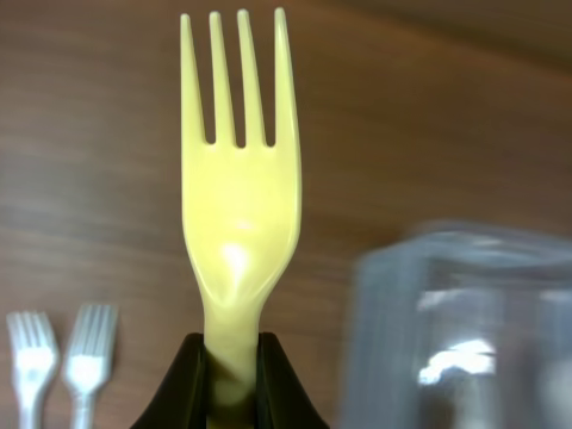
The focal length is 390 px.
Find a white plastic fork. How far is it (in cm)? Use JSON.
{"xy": [32, 337], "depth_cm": 27.8}
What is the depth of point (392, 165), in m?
0.319
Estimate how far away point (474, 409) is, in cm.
29.5
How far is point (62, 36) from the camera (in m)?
0.316
